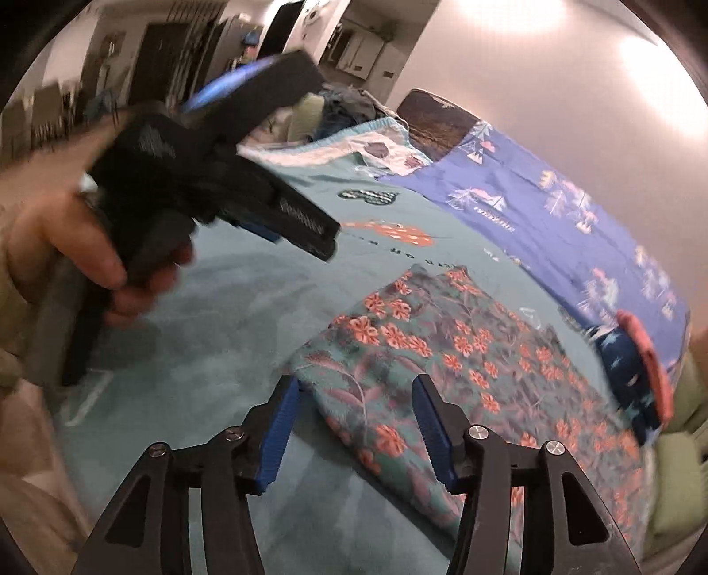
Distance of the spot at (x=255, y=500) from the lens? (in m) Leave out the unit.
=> 0.090
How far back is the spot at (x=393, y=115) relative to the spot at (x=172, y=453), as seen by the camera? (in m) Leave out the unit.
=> 0.992
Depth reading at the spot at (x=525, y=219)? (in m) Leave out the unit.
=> 0.870
